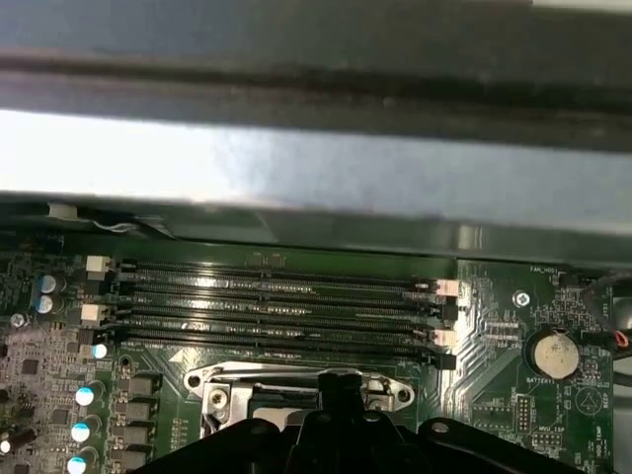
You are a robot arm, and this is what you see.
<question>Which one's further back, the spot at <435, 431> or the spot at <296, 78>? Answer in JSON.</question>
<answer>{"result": "spot at <435, 431>"}</answer>
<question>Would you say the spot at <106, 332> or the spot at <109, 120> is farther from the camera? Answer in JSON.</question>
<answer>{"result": "spot at <106, 332>"}</answer>
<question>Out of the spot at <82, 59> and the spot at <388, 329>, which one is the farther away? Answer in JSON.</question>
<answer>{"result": "spot at <388, 329>"}</answer>
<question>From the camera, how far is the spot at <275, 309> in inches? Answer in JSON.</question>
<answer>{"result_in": 6.9}</answer>
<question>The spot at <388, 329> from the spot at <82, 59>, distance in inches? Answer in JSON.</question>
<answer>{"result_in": 6.4}</answer>
